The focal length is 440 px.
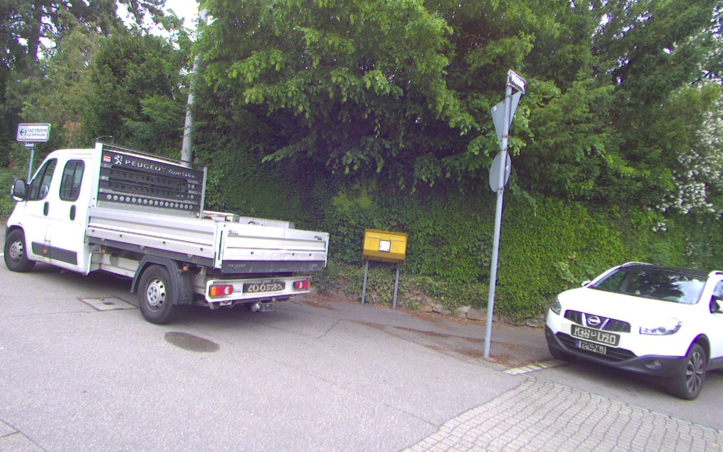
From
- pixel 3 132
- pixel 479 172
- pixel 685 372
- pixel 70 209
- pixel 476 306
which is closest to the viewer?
pixel 685 372

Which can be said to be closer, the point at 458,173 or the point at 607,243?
the point at 458,173

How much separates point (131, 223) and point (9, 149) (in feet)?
49.9

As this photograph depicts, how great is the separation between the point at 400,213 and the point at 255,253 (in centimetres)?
438

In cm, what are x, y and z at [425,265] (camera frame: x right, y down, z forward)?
(131, 77, 900)

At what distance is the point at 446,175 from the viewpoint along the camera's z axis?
851cm

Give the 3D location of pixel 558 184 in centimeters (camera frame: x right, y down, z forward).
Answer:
(394, -80, 893)

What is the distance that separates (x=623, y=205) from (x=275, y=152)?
7517 millimetres

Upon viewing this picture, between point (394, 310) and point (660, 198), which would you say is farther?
point (660, 198)

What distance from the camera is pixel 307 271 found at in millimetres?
6127

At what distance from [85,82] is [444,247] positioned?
1118 cm

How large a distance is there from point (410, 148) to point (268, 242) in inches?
153

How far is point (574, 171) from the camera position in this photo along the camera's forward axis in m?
8.78

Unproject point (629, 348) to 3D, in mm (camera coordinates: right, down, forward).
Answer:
(3276, 1450, 5502)

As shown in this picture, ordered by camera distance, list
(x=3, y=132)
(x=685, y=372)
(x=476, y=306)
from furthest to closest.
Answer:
(x=3, y=132) → (x=476, y=306) → (x=685, y=372)

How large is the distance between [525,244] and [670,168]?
158 inches

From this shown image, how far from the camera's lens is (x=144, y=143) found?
34.7 ft

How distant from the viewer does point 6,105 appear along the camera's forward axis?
1657 cm

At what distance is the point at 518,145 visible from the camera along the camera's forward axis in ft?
22.4

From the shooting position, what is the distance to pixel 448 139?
8.51m

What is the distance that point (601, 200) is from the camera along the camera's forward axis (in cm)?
965

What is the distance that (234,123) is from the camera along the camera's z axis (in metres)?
9.13
